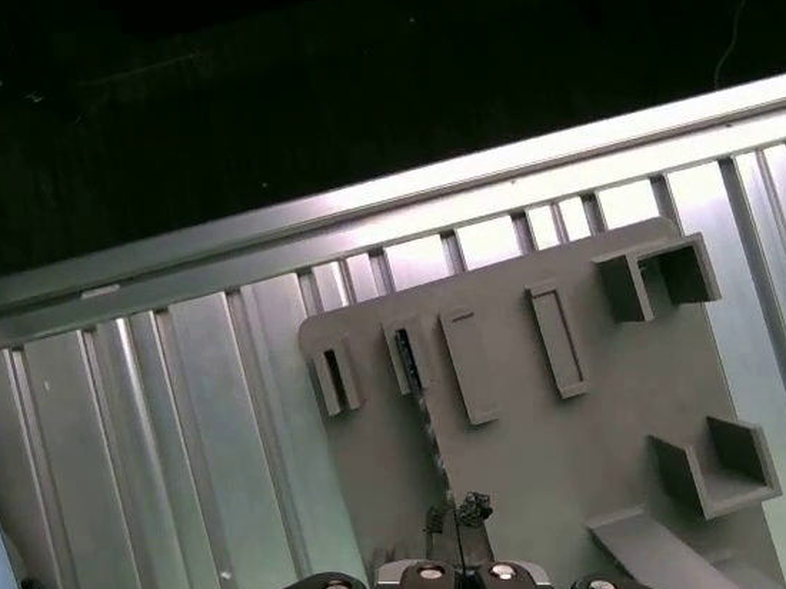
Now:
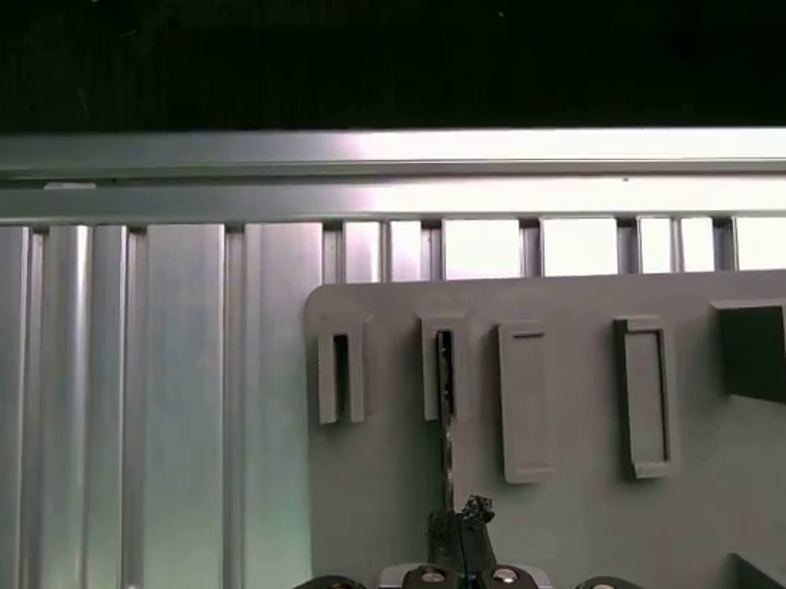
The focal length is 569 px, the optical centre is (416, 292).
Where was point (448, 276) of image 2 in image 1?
[397, 288]
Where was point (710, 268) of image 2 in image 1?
[588, 233]
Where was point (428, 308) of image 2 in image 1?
[388, 315]
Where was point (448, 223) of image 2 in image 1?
[387, 249]
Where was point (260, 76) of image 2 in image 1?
[206, 131]
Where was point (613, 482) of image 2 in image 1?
[548, 405]
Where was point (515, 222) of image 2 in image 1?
[436, 235]
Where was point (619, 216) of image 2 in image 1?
[512, 212]
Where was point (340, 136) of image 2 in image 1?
[288, 206]
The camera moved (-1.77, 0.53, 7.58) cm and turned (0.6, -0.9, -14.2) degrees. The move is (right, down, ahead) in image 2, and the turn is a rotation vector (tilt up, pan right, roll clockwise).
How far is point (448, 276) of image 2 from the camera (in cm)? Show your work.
Same point in image 1: (397, 288)
Lens distortion: small
Without the rotation = (397, 288) rotated by (-0.6, 0.9, 14.2) degrees = (407, 290)
Disparity in x = 407 - 448 = -41 px
Pixels from centre = 407 - 416 = -9 px
Depth = (focal length * move right - pixels from centre * move ahead) / disparity = (569 * (-1.77) - (-9) * 7.58) / (-41) = (-1007.13 - (-68.22)) / (-41) = -938.91 / (-41) = 22.9 cm
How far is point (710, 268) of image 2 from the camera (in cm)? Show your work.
Same point in image 1: (588, 233)
Lens distortion: small
Without the rotation = (588, 233) rotated by (-0.6, 0.9, 14.2) degrees = (606, 284)
Disparity in x = 606 - 710 = -104 px
Pixels from centre = 606 - 416 = 190 px
Depth = (focal length * move right - pixels from centre * move ahead) / disparity = (569 * (-1.77) - 190 * 7.58) / (-104) = (-1007.13 - 1440.2) / (-104) = -2447.33 / (-104) = 23.5 cm
